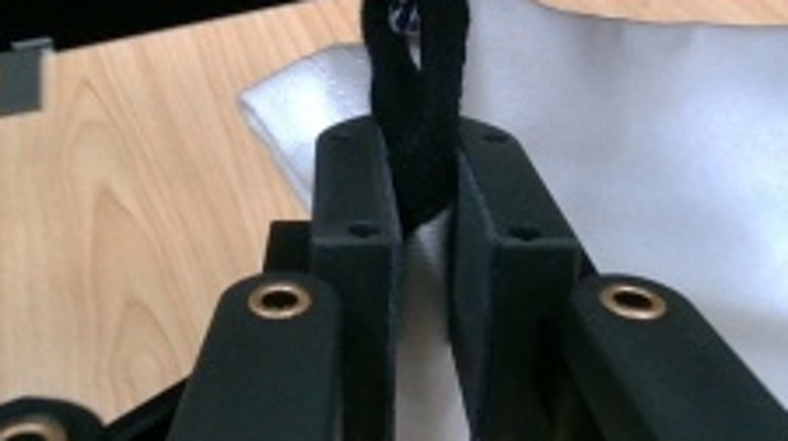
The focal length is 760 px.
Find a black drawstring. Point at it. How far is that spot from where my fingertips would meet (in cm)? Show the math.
Where the fingertips would meet: pixel (398, 173), depth ≈ 11.2 cm
Black drawstring: pixel (404, 85), depth ≈ 12.5 cm
Forward = object depth - fingertip depth = 12.5 - 11.2 = 1.3 cm
Right of the fingertips ≈ 0.2 cm
Down from the fingertips ≈ -1.4 cm
Straight-line distance = √(forward² + right² + down²) = √(1.3² + 0.2² + (-1.4)²) = 1.9 cm
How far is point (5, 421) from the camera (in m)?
0.071
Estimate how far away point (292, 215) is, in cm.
30.0
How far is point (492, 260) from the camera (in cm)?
9.2
